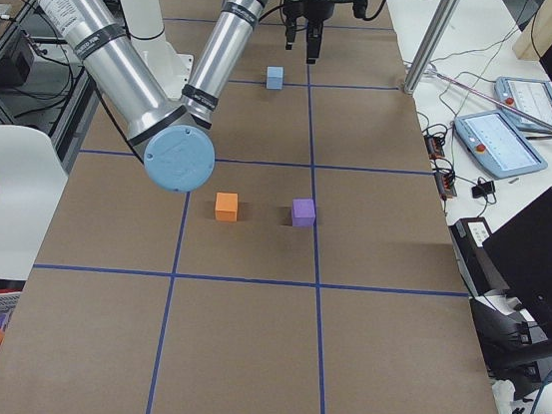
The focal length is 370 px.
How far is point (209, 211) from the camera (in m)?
1.12
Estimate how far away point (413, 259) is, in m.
1.04
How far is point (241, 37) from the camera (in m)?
0.75
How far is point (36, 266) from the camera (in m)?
1.03
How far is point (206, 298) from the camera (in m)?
0.98
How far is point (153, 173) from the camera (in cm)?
60.2
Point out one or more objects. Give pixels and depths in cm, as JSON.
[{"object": "black monitor", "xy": [528, 251], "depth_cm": 86.5}, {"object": "orange circuit board", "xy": [445, 181], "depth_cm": 127.6}]
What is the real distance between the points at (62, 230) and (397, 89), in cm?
128.8
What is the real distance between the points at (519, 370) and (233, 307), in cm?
76.4
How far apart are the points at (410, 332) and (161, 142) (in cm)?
79.4
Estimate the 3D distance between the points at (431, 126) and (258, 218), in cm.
84.4
